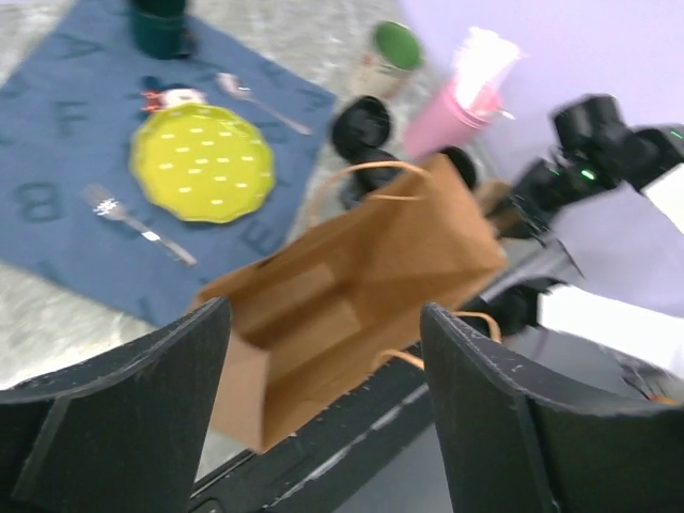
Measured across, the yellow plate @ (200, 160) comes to 20 centimeters.
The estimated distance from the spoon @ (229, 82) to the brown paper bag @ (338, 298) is 39 centimeters.
